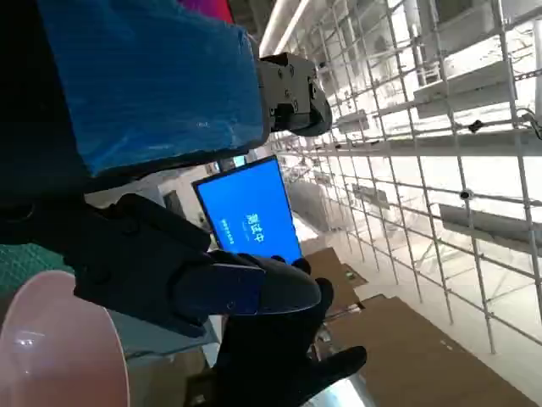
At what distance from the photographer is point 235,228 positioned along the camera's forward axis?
1449mm

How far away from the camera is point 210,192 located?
1.364 m

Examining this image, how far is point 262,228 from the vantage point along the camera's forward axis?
1489 mm

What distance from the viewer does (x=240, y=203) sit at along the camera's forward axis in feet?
4.648

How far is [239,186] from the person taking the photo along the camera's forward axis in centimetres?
138.8
